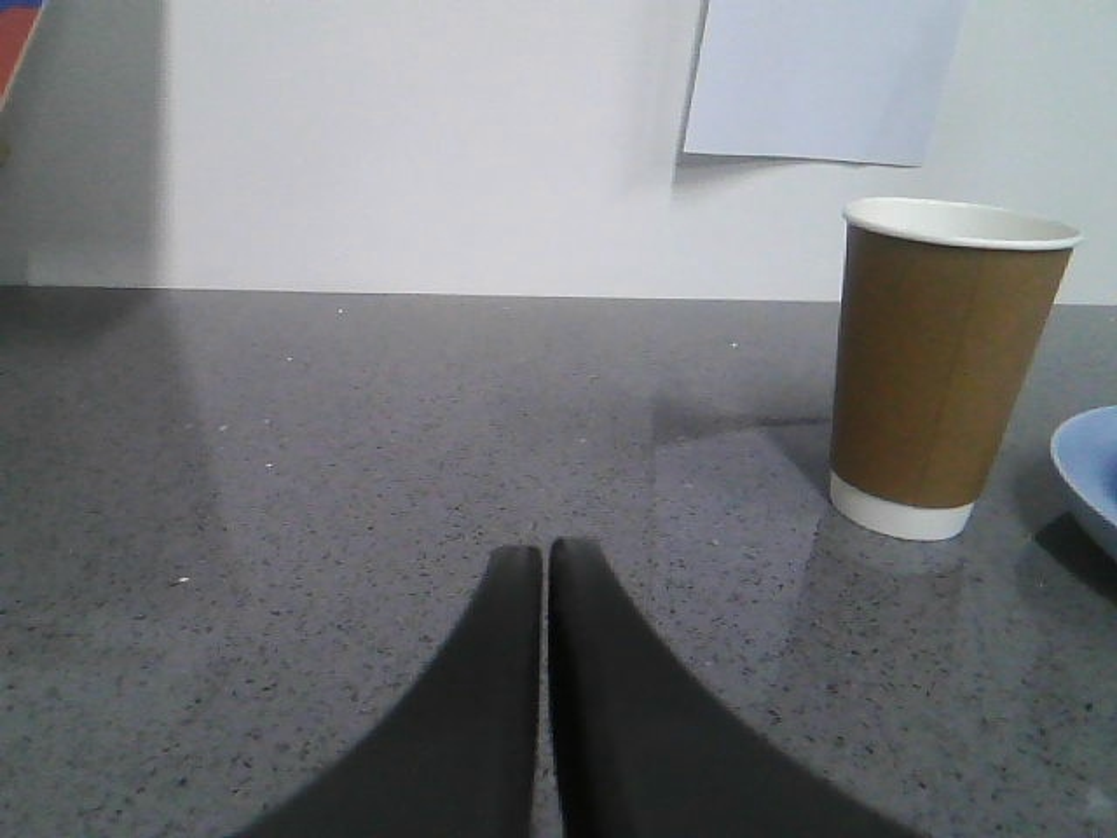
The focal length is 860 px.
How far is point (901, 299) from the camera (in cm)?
33.2
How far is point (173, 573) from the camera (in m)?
0.323
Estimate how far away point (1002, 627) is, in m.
0.318
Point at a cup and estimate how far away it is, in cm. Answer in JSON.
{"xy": [952, 283], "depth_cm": 31.6}
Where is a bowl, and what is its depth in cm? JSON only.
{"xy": [1084, 444], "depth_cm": 38.6}
